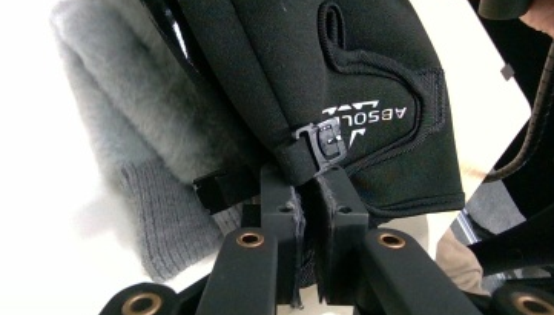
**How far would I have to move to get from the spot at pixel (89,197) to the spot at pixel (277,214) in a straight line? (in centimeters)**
Roughly 13.7 cm in a straight line.

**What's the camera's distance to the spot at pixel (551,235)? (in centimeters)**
Roughly 51.8 cm.

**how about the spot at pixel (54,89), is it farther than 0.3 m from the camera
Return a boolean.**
false

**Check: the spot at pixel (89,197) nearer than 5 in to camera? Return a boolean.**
false

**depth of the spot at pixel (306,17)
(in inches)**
3.9 in or so.

